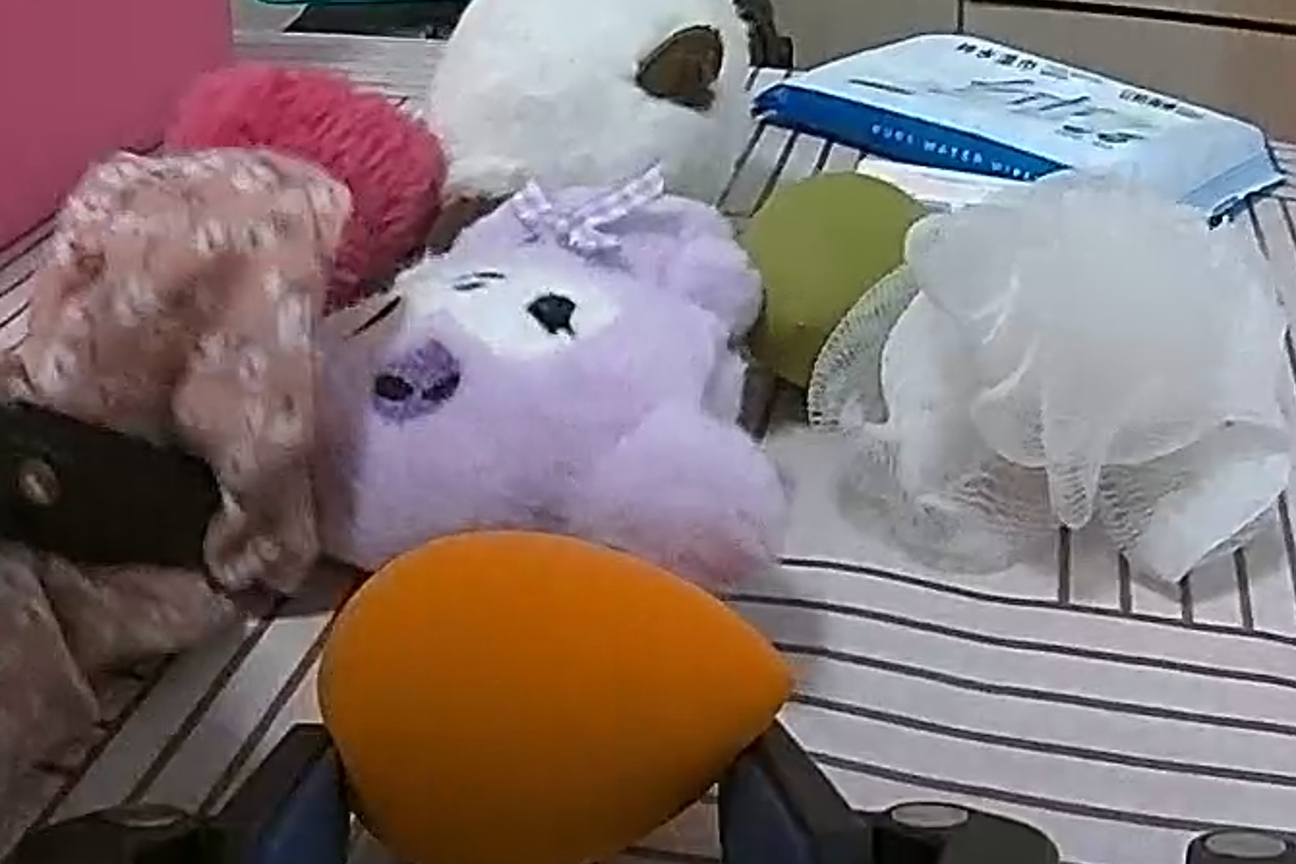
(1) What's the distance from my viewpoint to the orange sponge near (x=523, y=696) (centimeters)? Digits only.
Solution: 12.9
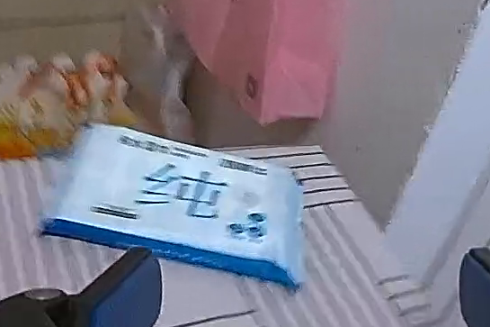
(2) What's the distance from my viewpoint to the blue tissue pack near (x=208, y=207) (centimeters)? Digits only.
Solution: 32.4
